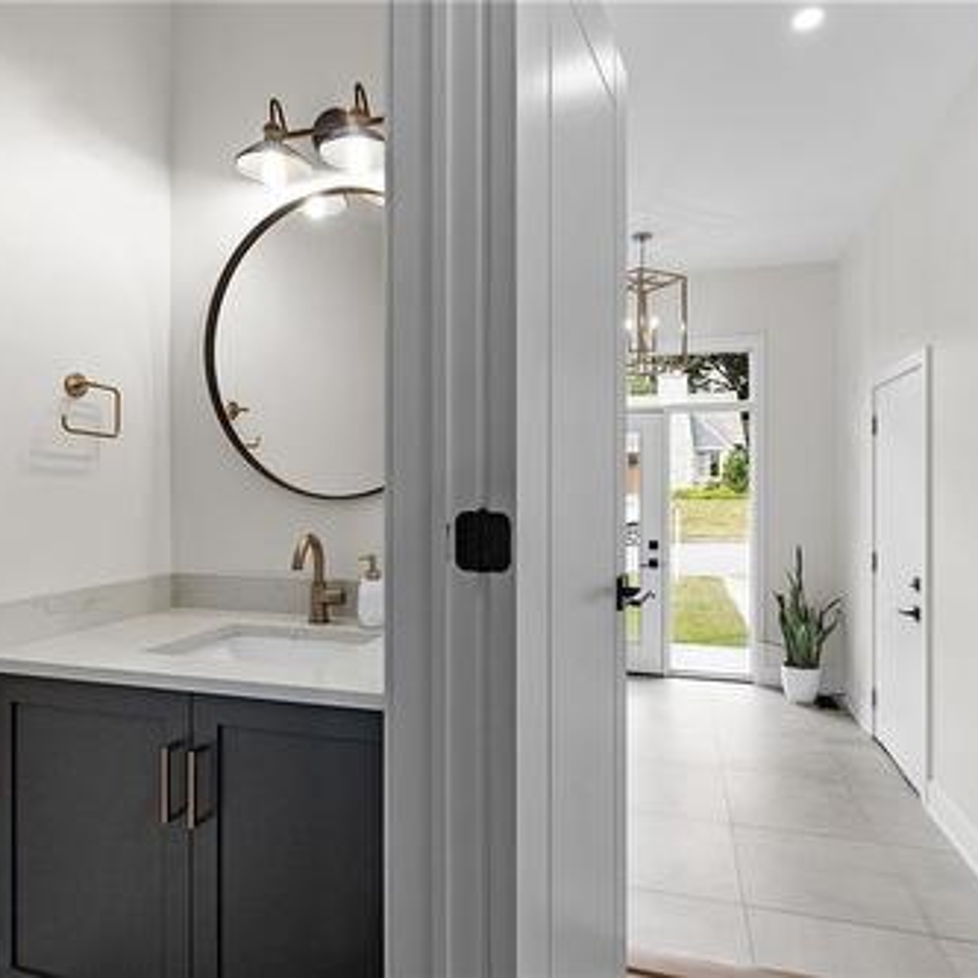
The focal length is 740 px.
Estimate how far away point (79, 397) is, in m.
1.768
